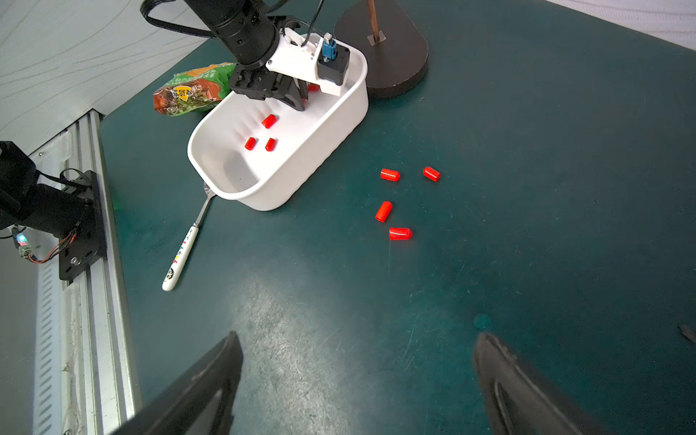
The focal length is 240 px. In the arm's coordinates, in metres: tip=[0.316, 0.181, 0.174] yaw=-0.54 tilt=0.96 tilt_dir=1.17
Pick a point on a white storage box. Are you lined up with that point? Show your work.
White storage box: pixel (308, 162)
Spot straight below the gripper: (387, 351)
Error right in the picture ~ -0.086 m
Error up in the picture ~ 0.199 m
Picture right, in the arm's axes = (cos(yaw), sin(yaw)) = (cos(-0.54), sin(-0.54)) = (0.858, -0.514)
Picture up, in the arm's axes = (-sin(yaw), cos(yaw)) = (0.514, 0.858)
Move = error right * picture right + error up * picture up = -0.086 * (0.858, -0.514) + 0.199 * (0.514, 0.858) = (0.028, 0.215) m
Goal = tip + move = (0.316, 0.181) + (0.028, 0.215) = (0.344, 0.396) m
Distance to move = sqrt(0.028**2 + 0.215**2) = 0.217 m
Lined up (within 0.02 m)? 0.217 >= 0.02, so no
